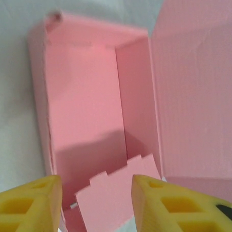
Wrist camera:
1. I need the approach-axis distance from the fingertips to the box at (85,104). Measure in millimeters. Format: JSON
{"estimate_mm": 106}
